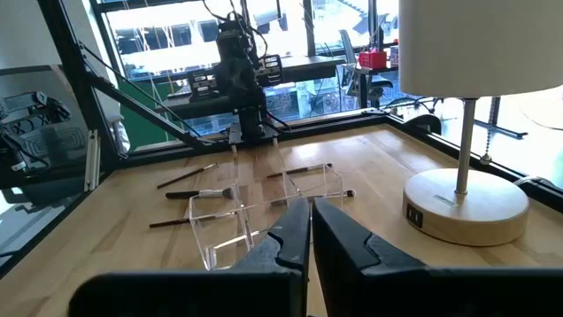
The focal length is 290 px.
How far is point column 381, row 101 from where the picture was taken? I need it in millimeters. 3545
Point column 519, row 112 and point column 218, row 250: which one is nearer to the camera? point column 218, row 250
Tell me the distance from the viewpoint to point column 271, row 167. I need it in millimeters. 607
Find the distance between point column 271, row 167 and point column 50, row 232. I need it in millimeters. 401
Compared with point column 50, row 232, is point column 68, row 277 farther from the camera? No
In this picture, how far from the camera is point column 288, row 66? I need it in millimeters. 1241
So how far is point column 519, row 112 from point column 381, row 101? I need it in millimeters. 1457
